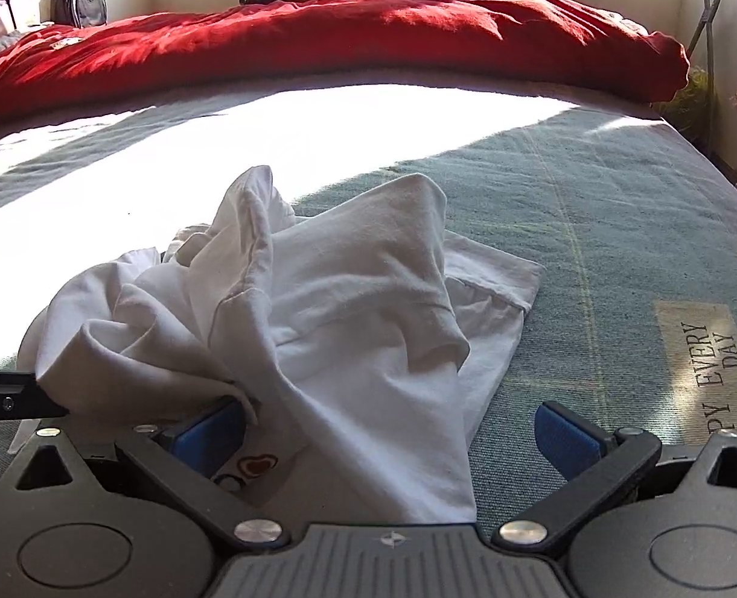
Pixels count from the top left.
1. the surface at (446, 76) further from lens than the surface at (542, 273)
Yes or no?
Yes.
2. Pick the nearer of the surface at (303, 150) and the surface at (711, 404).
The surface at (711, 404).
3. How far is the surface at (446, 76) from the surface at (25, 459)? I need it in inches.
Approximately 29.9 in.
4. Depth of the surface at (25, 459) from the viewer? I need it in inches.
Approximately 2.6 in.
